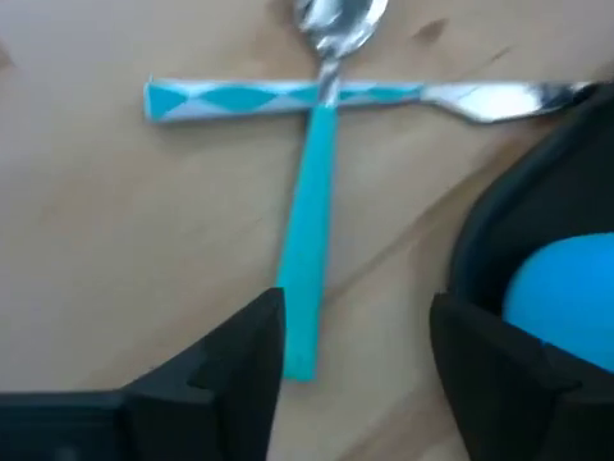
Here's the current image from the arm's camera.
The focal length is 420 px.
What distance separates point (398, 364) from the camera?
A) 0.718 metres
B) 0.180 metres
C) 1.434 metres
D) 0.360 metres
B)
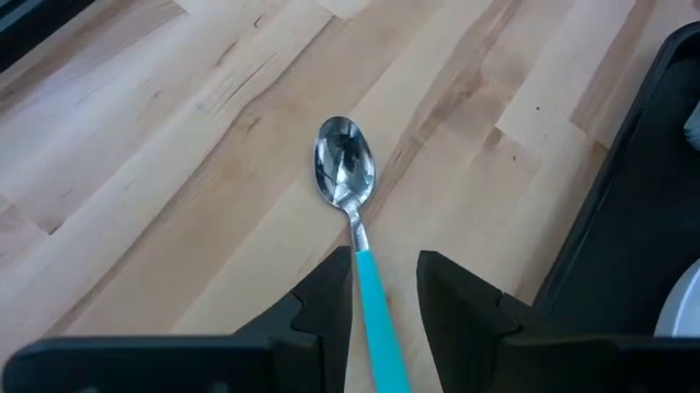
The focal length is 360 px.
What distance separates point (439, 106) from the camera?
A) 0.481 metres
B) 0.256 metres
B)
